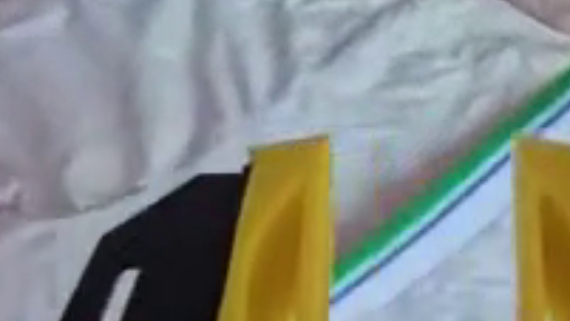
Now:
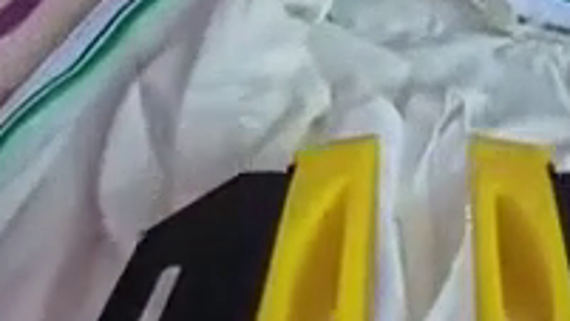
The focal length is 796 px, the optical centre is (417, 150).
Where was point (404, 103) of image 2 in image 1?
out of view
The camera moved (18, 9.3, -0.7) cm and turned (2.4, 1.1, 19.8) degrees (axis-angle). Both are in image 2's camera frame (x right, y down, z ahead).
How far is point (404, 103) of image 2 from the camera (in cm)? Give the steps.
Same point in image 1: out of view, so can't triangulate
Estimated depth ≈ 25.9 cm
